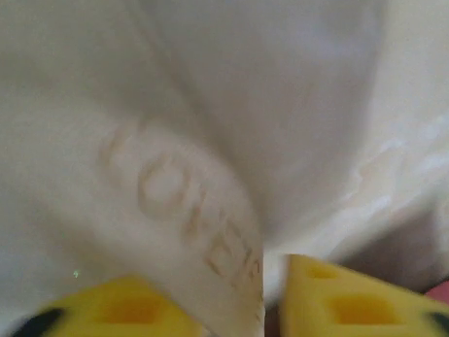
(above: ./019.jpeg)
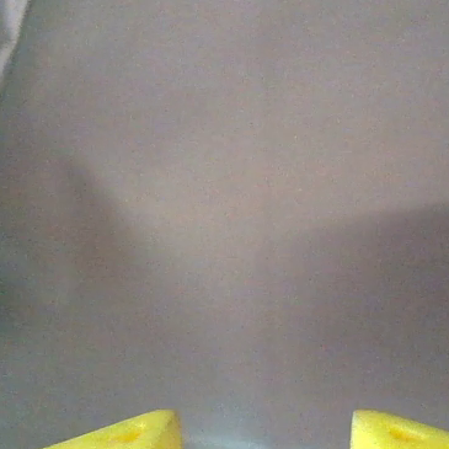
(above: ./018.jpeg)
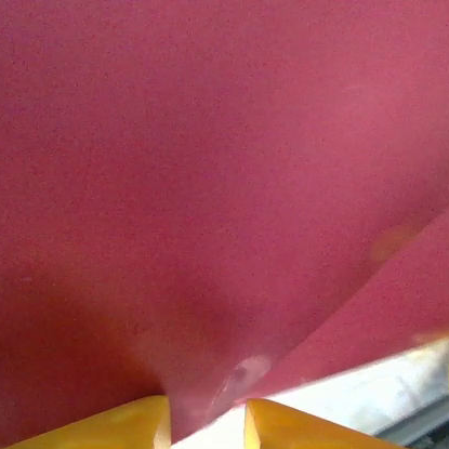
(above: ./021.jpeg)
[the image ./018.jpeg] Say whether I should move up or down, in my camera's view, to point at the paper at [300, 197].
up
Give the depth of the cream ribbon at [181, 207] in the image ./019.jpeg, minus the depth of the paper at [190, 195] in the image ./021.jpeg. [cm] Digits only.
-2.6
